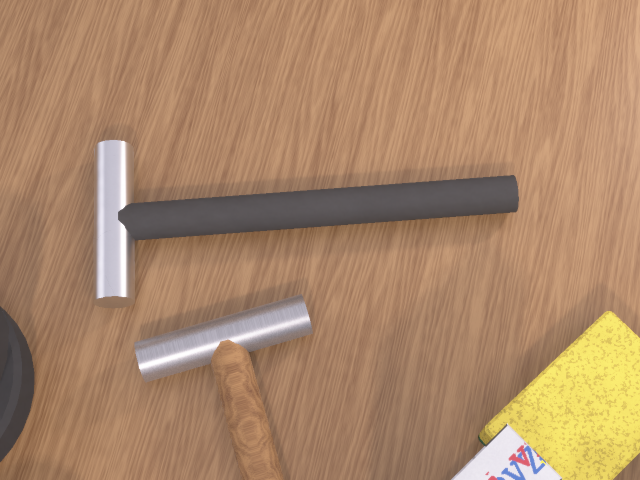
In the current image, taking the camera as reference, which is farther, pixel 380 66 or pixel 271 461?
pixel 380 66

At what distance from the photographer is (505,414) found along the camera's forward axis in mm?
602

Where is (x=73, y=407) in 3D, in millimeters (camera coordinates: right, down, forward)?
(-157, 107, 643)

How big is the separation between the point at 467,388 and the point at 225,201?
198 millimetres

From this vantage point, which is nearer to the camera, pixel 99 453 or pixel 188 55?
pixel 99 453

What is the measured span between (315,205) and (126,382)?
6.58 inches

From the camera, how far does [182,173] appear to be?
698 mm

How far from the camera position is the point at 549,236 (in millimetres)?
677

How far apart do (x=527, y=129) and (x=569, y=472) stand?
0.242 metres

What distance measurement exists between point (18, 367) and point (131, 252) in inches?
4.00

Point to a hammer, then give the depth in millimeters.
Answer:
(258, 213), 661 millimeters

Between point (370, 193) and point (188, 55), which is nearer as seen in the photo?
point (370, 193)

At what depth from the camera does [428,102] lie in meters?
0.714

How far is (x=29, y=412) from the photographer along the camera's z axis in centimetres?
63.8

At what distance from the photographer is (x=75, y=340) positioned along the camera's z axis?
65.9 centimetres

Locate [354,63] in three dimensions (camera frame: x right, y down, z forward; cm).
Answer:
(2.5, -12.7, 72.6)

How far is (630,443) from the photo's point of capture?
1.953 ft

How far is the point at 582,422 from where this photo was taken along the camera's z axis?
0.600 m
